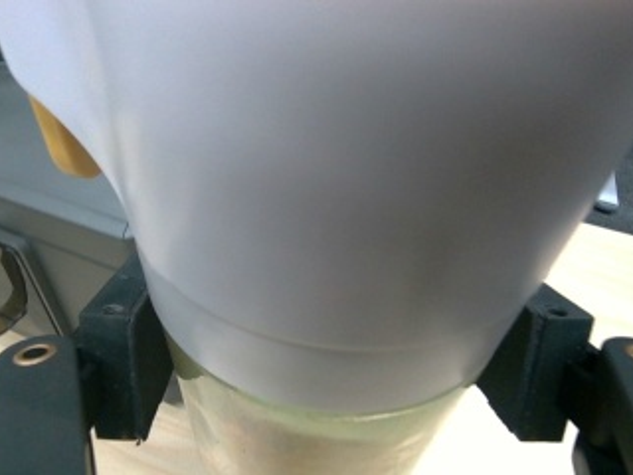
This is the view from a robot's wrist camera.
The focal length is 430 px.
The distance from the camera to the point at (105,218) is 169 millimeters.
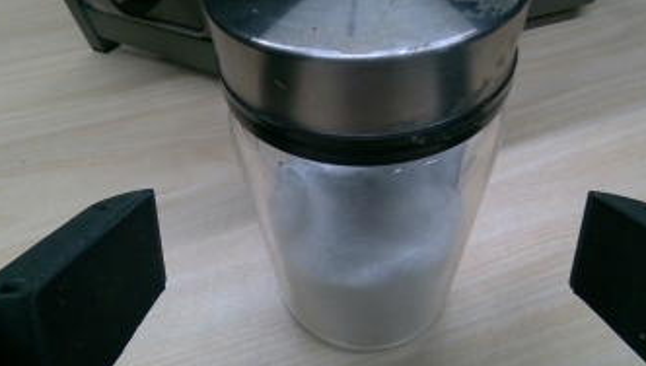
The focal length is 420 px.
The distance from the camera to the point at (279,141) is 79 millimeters.
